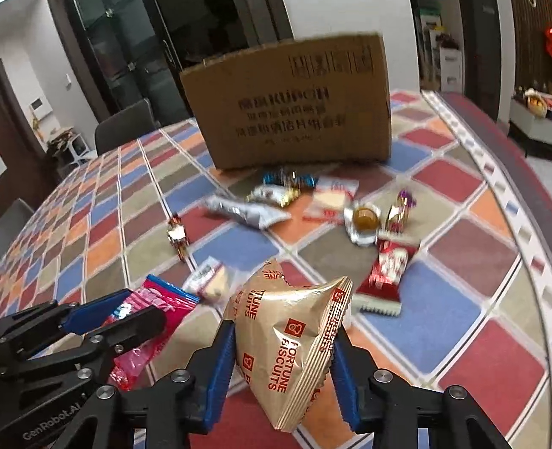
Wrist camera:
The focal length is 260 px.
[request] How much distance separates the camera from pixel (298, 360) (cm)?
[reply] 8.3 centimetres.
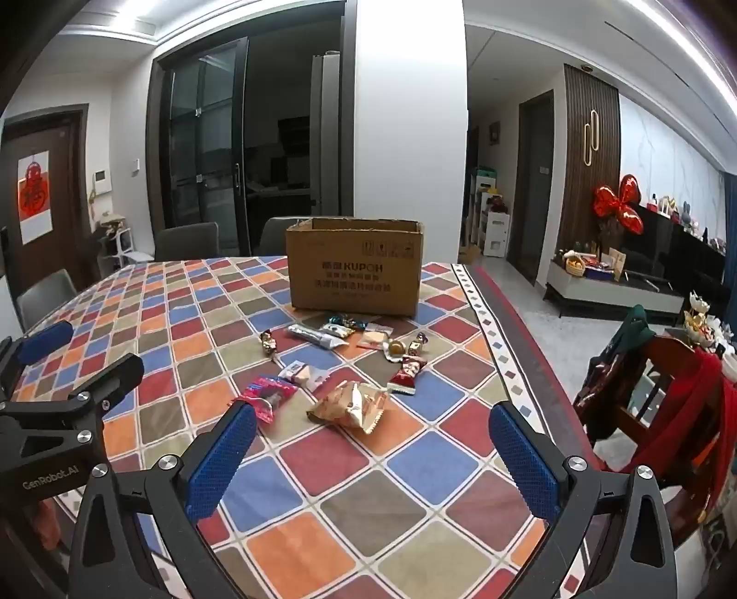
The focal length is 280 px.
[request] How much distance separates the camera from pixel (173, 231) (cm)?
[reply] 93.3 centimetres.
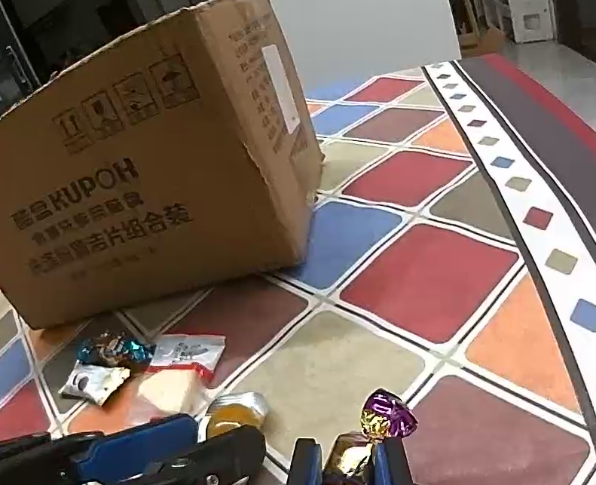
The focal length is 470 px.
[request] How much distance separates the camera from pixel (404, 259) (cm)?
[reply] 23.7 centimetres.
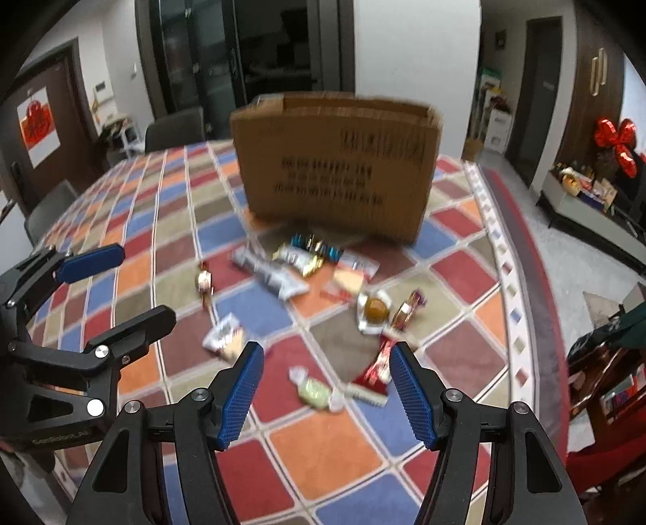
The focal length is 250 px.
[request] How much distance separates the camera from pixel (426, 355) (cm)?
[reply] 20.4 centimetres.
